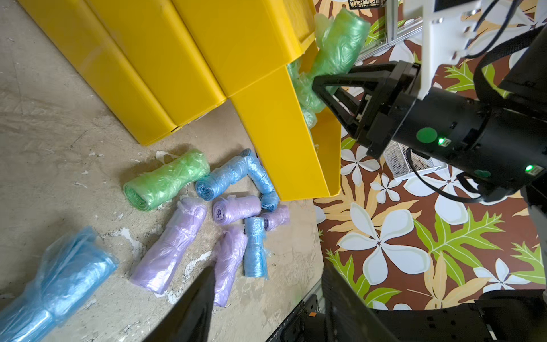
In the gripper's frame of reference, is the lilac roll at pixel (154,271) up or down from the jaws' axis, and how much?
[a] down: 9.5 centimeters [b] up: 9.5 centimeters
[a] down: 9.5 centimeters
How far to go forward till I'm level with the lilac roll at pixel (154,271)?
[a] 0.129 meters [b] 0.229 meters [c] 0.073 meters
[c] 0.073 meters
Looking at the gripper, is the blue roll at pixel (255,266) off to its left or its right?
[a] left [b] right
[a] left
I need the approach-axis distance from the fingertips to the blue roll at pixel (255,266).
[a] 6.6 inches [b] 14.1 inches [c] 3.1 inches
[a] 6.6 inches
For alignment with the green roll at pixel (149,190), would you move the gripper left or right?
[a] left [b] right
[a] left
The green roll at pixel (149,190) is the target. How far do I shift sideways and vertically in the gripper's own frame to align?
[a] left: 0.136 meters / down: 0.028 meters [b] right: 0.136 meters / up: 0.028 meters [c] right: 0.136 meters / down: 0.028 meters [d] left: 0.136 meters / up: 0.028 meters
[a] left: 0.136 meters / down: 0.028 meters
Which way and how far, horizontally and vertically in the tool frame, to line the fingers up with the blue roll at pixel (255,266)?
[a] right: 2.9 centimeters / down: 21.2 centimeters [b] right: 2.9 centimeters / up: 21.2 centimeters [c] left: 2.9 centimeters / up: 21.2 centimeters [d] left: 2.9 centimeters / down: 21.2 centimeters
[d] left: 2.9 centimeters / down: 21.2 centimeters
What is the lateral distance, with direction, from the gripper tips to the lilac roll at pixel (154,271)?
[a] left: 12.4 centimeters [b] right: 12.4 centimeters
[a] left: 12.4 centimeters
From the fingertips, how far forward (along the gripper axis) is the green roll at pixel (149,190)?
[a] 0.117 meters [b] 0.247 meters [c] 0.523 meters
[a] 0.117 meters
